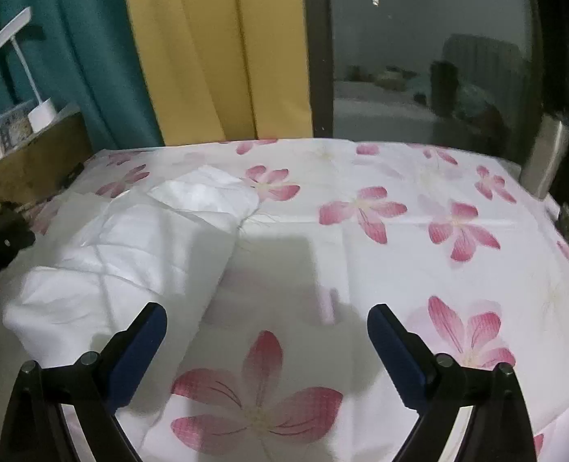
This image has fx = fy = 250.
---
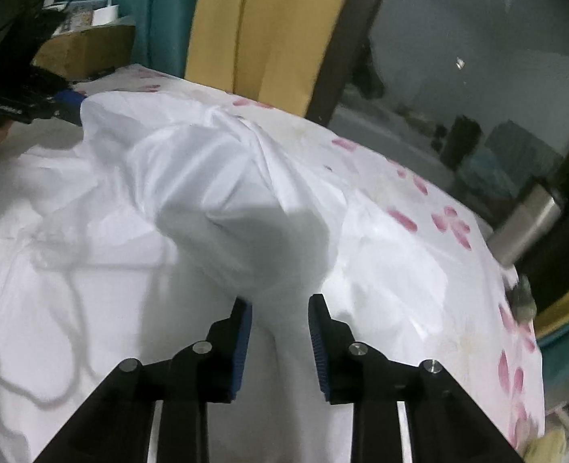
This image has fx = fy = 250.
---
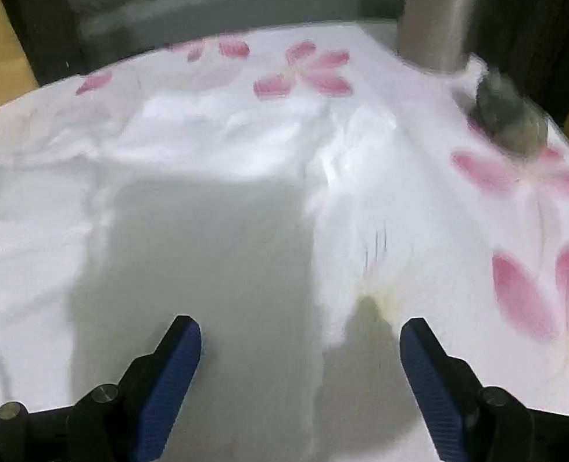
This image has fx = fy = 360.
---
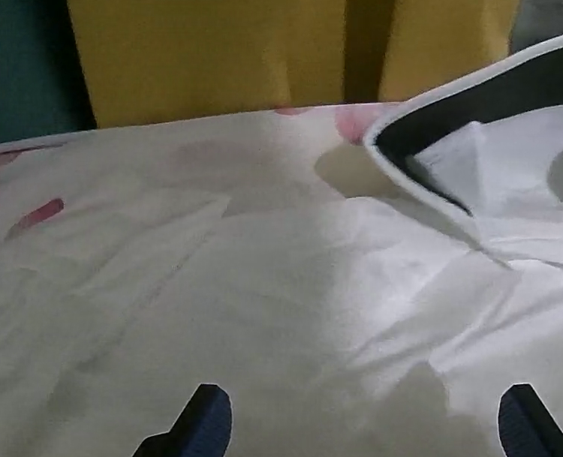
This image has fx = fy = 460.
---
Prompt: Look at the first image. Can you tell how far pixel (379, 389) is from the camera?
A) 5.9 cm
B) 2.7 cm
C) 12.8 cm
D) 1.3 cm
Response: C) 12.8 cm

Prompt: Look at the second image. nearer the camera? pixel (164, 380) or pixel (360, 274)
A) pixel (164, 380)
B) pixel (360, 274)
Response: A) pixel (164, 380)

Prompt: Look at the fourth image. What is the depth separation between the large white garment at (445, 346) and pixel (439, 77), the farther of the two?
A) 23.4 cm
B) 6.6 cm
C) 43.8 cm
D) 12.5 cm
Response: D) 12.5 cm

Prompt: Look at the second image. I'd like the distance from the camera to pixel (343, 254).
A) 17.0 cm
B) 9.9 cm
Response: A) 17.0 cm

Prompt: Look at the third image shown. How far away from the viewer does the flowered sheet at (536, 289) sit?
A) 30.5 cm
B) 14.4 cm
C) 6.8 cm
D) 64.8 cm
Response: B) 14.4 cm

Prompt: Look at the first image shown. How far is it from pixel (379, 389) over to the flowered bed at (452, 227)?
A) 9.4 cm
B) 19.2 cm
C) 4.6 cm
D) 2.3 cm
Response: B) 19.2 cm

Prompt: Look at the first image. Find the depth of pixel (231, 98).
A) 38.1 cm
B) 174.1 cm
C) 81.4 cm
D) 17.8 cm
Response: A) 38.1 cm

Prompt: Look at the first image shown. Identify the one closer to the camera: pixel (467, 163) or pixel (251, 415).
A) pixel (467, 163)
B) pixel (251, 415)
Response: B) pixel (251, 415)

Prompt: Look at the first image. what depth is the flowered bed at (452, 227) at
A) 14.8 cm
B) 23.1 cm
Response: B) 23.1 cm

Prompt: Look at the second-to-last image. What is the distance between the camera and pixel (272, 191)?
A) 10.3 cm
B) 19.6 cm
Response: B) 19.6 cm

